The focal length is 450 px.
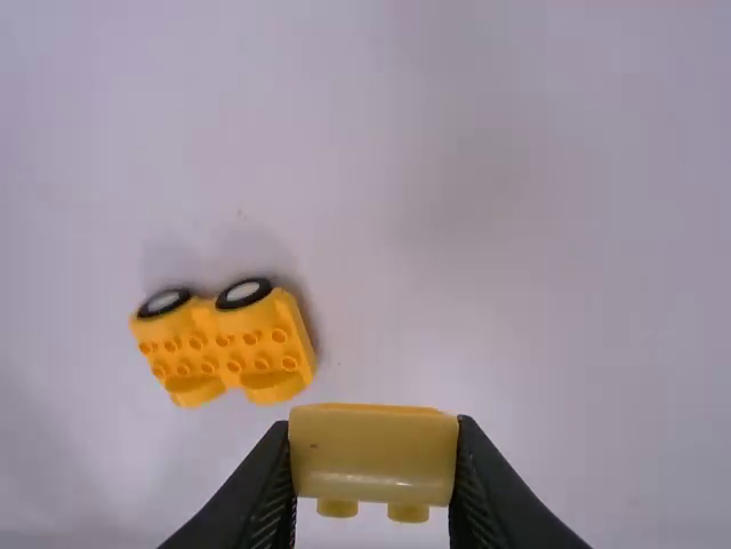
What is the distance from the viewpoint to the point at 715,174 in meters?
0.161

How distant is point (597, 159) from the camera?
167 mm

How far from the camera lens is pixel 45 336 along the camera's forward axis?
0.281 meters

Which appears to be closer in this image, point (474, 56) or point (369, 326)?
point (474, 56)

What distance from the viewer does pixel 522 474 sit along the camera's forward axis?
24.9cm

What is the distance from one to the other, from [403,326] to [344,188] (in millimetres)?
73

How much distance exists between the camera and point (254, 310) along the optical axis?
203 millimetres

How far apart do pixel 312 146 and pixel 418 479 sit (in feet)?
0.472

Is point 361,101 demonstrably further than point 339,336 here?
No

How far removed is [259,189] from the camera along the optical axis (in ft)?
0.662

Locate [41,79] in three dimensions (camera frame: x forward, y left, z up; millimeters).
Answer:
(199, 146, 90)

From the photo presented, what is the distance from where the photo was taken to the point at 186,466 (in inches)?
12.34

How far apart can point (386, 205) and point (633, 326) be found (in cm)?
12.0

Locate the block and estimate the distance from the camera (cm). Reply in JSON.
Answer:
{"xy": [372, 452], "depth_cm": 8.3}

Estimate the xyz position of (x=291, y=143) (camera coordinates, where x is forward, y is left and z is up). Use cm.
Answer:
(18.9, 3.2, 5.7)

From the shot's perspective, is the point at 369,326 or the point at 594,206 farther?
the point at 369,326

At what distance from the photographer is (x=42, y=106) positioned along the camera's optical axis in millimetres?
205

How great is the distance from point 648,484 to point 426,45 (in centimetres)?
24.2
